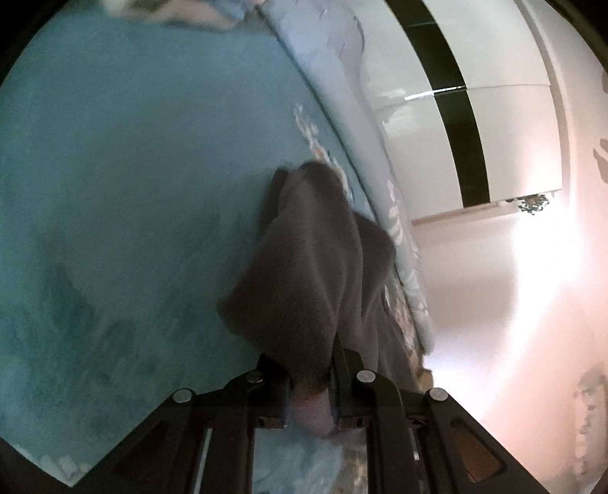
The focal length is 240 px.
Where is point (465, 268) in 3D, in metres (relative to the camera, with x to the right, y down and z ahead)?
(2.091, 0.234, 2.561)

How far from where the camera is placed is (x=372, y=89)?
1.433m

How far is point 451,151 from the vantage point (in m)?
1.541

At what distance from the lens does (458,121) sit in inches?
53.91

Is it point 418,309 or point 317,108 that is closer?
point 317,108

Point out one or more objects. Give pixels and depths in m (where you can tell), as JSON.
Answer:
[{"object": "teal blanket", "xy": [128, 187], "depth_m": 0.106}, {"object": "pale blue floral quilt", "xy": [341, 71]}]

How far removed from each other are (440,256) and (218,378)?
11.318 feet

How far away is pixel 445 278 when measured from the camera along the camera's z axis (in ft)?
8.669

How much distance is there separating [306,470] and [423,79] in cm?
203.4

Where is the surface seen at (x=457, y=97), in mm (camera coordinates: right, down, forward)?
(1139, -1163, 1251)

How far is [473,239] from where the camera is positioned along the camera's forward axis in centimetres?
281.6

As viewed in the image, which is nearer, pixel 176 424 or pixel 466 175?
pixel 176 424

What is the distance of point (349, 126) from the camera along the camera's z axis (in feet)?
1.746

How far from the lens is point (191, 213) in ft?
0.479

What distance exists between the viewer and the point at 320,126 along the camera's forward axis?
462mm

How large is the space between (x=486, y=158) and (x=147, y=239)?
2.217 m

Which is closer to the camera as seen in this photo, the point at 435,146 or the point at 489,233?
the point at 435,146

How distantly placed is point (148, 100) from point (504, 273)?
3264 mm
